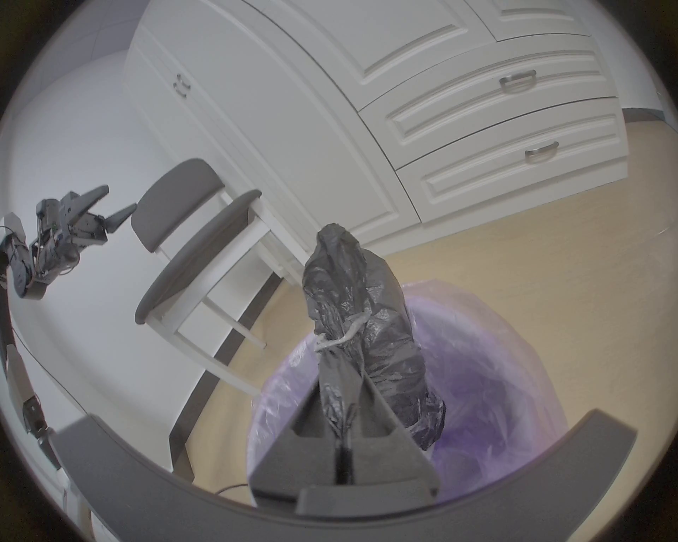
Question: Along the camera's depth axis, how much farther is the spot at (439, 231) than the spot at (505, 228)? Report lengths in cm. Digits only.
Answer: 14.1

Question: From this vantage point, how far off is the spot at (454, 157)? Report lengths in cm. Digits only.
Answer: 37.1

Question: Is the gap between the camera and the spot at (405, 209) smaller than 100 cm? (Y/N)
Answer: Y.

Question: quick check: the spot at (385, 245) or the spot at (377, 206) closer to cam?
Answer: spot at (377, 206)

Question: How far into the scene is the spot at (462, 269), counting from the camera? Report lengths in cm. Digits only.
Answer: 42.0

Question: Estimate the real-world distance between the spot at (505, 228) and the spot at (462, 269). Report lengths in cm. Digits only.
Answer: 19.1

